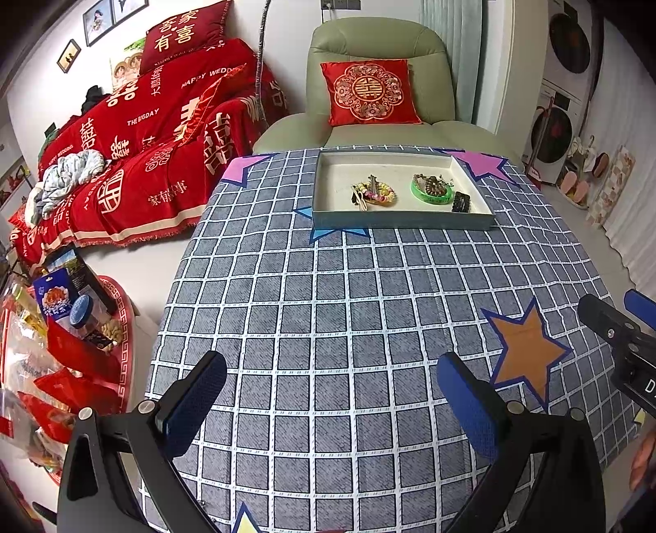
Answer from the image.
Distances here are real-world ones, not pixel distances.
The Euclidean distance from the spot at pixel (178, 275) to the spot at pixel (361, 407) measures 31.0 cm.
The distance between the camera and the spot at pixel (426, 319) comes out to 27.3 cm.
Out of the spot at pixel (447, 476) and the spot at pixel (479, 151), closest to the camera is the spot at pixel (447, 476).
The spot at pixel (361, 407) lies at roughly 22.1 cm from the camera.
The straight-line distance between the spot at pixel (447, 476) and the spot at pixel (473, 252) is 29.6 cm.
